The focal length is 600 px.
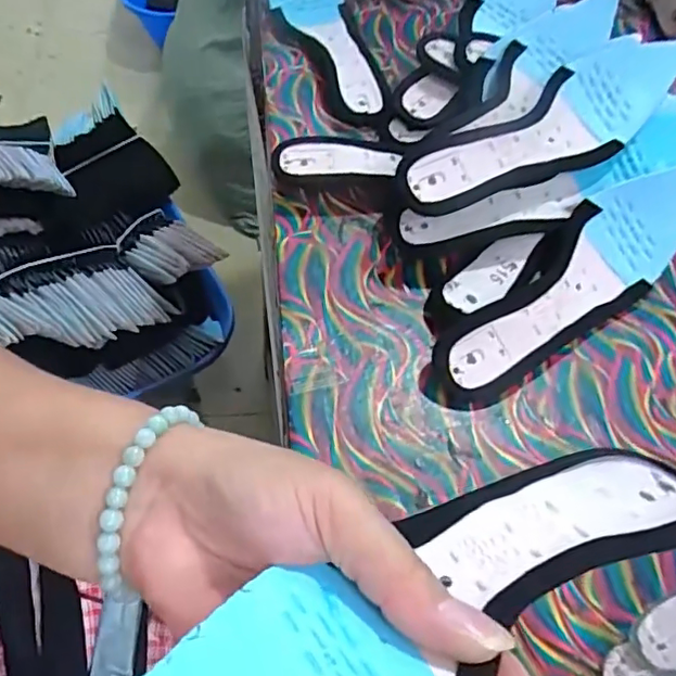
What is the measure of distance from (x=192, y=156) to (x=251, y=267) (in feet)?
0.940

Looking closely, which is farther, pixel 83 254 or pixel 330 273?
pixel 83 254

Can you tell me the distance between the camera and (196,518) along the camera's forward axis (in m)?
0.190

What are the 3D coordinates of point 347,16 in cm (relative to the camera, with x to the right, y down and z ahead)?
(0.8, -31.3, 59.7)

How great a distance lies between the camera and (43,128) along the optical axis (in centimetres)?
105.8

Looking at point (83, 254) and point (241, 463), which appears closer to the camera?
point (241, 463)

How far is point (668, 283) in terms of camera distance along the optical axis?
0.439 meters

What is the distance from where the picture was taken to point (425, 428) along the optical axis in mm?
359

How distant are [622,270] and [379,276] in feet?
0.532

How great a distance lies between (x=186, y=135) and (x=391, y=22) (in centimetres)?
82.8

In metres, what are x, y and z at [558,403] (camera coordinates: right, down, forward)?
(0.133, 0.040, 0.378)

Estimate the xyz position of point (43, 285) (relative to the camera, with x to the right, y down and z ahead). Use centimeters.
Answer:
(-42.7, -7.5, 85.1)

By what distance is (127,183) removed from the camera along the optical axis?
1113 millimetres

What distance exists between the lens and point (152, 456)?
0.203 meters

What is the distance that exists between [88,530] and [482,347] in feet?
0.824

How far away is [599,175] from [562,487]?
0.285m

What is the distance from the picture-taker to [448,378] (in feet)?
1.210

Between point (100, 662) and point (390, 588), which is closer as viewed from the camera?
point (390, 588)

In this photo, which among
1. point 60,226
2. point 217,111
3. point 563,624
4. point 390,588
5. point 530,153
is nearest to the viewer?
point 390,588

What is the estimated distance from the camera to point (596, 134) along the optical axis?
0.445 metres

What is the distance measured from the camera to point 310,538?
0.613 feet

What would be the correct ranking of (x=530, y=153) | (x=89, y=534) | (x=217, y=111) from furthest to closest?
1. (x=217, y=111)
2. (x=530, y=153)
3. (x=89, y=534)

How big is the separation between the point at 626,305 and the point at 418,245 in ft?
0.474
